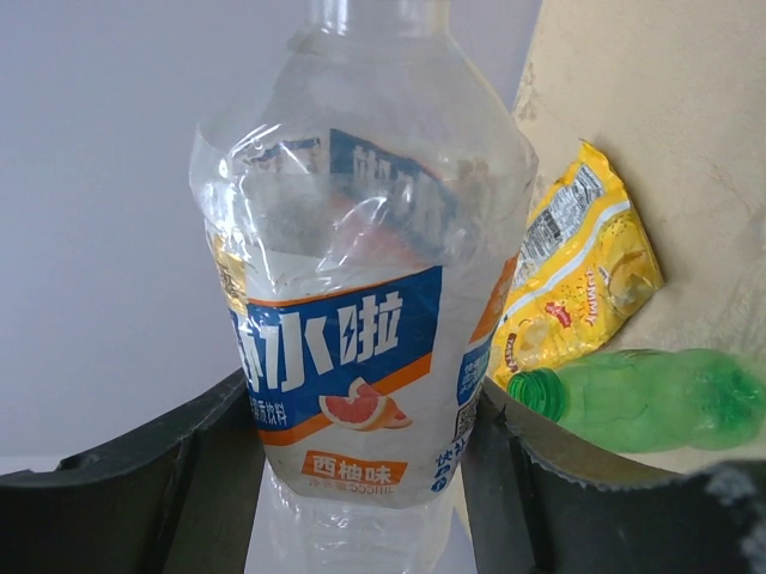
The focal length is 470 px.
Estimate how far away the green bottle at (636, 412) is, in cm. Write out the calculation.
Actual size ≈ 5.5 cm
Edges: (636, 350), (637, 451)
Size in pixels = √((637 − 636)² + (451 − 350)²) = 101 px
Depth = focal length × actual size ÷ size in pixels = 470 × 5.5 ÷ 101 = 25.6 cm
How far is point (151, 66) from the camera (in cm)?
49.0
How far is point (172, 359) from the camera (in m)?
0.62
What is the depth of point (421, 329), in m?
0.08
